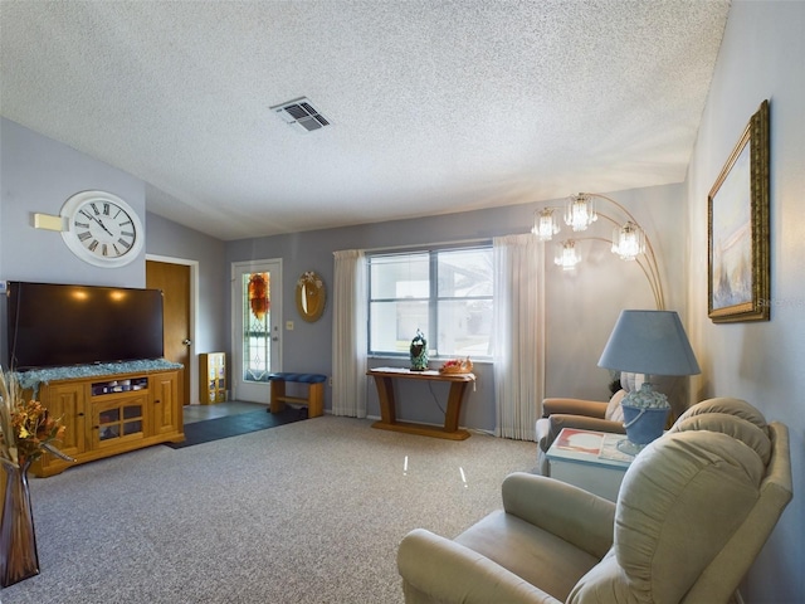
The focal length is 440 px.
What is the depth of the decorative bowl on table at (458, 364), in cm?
451.6
